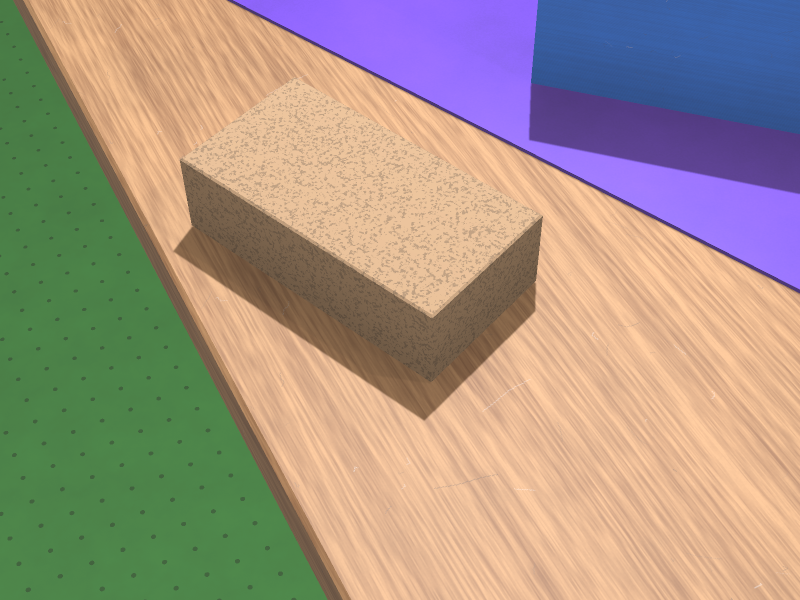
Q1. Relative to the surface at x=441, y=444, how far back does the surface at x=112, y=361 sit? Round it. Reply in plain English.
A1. The gap is 100 cm.

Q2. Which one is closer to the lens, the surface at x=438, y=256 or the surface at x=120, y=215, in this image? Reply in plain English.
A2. The surface at x=438, y=256 is closest.

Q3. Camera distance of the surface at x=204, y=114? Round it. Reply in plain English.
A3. Approximately 57 cm.

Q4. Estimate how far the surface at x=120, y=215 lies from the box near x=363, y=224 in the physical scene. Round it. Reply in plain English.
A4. That's roughly 118 cm.

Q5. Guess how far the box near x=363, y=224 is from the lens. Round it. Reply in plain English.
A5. Roughly 47 cm.

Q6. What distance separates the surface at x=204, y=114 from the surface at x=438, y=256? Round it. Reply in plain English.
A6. Roughly 16 cm in a straight line.

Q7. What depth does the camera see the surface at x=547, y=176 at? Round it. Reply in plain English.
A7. Somewhere near 54 cm.

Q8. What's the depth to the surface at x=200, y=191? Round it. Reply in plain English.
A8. I'd say 50 cm.

